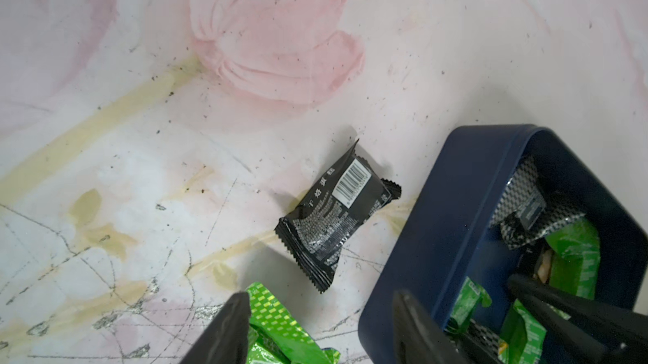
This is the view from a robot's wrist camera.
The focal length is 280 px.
If the goal is to move the gripper toward the green pack @ (x=273, y=339), is the correct sideways direction left or right?

left

Quick one: in the image, is the lone black pack @ (x=338, y=205) down or up from the green pack @ (x=273, y=339)?

up

